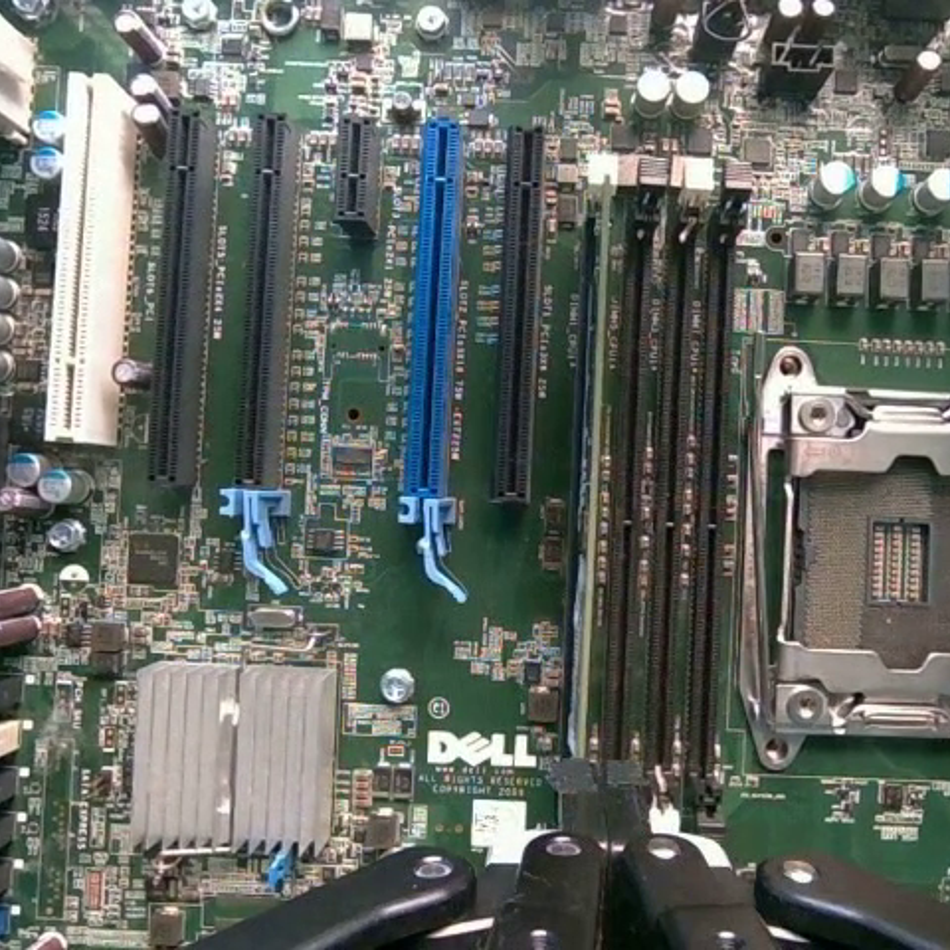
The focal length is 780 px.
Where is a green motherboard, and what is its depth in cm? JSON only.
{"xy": [426, 695], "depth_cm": 19.0}
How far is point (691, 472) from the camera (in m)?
0.19
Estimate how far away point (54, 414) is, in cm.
17.7
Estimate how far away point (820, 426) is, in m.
0.19
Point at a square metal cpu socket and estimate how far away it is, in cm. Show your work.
Location: (909, 565)
Edges: (903, 736), (912, 392)
Span in pixels = √((912 - 903)² + (736 - 392)²) = 344 px
Physical span ≈ 8.3 cm
Depth = focal length · physical span / span in pixels = 780 · 8.3 / 344 = 18.8 cm
